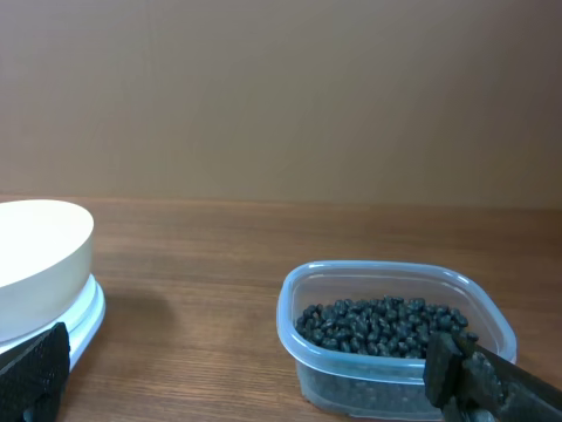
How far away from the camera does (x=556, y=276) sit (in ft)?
1.522

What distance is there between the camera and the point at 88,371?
311 millimetres

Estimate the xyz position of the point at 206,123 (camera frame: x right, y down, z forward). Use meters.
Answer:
(-0.118, -0.137, 0.589)

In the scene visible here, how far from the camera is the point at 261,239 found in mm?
523

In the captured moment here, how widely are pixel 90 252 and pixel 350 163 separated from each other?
413 mm

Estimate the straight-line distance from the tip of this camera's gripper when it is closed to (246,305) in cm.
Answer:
31.2

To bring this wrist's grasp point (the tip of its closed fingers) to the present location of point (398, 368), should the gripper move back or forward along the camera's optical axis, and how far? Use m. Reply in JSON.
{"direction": "forward", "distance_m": 0.145}

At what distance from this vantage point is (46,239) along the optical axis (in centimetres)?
37.7

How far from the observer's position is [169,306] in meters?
0.392

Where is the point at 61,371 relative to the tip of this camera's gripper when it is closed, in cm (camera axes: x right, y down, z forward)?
(-4.6, 0.4, -0.7)

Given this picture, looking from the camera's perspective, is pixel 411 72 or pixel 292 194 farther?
pixel 292 194

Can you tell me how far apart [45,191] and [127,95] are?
24.6 cm

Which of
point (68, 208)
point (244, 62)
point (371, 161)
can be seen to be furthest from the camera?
point (371, 161)

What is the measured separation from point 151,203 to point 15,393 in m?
0.581

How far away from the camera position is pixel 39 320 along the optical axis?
11.18 inches

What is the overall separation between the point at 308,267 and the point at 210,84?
357 millimetres

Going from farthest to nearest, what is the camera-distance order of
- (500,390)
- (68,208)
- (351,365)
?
1. (68,208)
2. (351,365)
3. (500,390)

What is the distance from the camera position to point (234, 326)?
0.368 metres

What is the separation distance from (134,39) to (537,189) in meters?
0.658

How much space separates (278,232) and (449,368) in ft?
1.489

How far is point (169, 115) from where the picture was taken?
586 millimetres

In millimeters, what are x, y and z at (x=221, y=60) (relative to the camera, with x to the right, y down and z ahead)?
(-87, -220, 549)

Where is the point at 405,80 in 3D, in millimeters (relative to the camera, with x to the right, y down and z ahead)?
(177, -187, 555)

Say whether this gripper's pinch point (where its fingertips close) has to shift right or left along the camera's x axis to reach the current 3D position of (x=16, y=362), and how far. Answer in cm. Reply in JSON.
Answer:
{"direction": "left", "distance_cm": 4.5}

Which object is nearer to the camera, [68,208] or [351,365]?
[351,365]

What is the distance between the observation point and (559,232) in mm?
561

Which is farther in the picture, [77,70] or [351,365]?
[77,70]
